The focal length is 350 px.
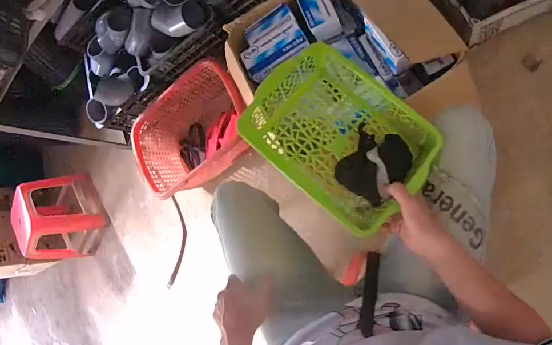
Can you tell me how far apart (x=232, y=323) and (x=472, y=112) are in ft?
1.754

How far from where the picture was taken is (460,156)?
50.9cm

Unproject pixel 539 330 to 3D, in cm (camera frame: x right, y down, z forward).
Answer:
(32.4, 21.9, 32.9)

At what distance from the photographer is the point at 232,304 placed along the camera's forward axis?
56.2cm

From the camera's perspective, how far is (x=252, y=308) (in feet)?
1.862

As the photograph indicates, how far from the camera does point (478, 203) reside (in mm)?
493

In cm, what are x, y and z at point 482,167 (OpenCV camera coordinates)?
(33.9, -0.4, 51.2)

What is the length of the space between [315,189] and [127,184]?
1.139m

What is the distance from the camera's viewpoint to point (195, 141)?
1330 millimetres

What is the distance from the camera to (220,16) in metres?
0.987

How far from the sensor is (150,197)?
4.661 feet

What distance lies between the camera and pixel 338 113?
63.6 centimetres

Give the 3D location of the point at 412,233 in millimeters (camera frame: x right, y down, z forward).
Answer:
(198, 93, 488)

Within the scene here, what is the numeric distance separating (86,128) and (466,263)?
1.707 m

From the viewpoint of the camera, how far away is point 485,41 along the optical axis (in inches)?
37.06
